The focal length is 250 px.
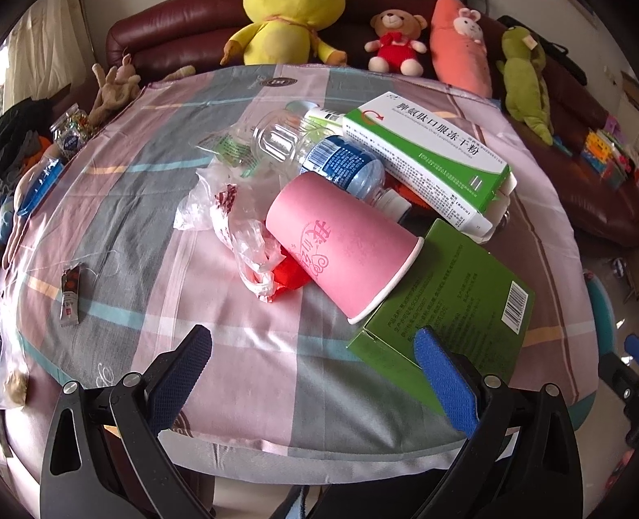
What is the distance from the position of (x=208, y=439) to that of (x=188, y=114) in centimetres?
48.4

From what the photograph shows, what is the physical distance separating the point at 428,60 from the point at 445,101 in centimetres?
41.3

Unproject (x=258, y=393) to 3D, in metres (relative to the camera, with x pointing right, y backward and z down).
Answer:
(-0.041, -0.149, 0.092)

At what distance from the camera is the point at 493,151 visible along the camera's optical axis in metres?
0.341

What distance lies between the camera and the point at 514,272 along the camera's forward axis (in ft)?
0.683

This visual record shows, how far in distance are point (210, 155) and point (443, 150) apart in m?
0.273

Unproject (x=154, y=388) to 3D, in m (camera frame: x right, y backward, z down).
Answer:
(-0.052, -0.059, 0.041)

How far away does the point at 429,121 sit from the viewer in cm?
18.7

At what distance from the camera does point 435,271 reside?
135 millimetres

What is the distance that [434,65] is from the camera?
61.7 centimetres

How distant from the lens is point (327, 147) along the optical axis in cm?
18.6

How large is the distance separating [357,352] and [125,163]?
0.411 m

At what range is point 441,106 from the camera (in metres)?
0.419

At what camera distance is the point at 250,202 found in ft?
0.600

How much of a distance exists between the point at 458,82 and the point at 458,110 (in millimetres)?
341

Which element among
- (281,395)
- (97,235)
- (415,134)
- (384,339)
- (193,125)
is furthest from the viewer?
(193,125)

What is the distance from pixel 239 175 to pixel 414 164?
17.8cm

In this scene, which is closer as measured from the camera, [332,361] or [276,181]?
[332,361]

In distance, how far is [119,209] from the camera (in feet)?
0.762

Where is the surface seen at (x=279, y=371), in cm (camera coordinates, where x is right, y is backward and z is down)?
(-2.7, -15.9, 7.7)

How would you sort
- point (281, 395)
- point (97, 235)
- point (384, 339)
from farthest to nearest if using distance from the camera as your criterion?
point (97, 235)
point (281, 395)
point (384, 339)

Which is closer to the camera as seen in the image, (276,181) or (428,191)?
(428,191)

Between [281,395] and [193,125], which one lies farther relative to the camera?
[193,125]
